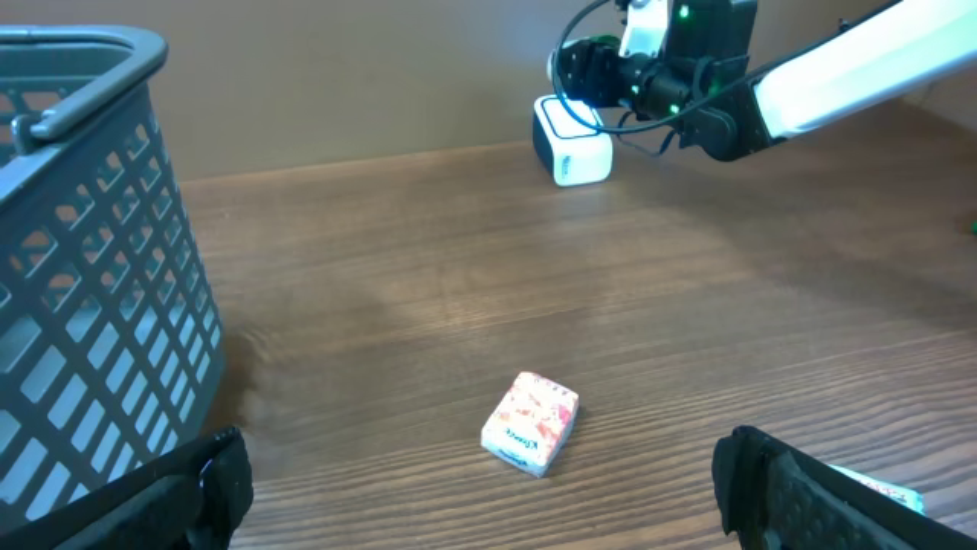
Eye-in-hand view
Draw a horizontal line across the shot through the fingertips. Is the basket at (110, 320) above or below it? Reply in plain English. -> The basket at (110, 320) appears above the fingertips in the shot.
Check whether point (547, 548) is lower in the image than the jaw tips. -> Yes.
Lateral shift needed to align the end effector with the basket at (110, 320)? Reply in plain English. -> Best guess: 21.4 cm to the left.
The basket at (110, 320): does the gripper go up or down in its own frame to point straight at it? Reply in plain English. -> It's down in the gripper's frame.
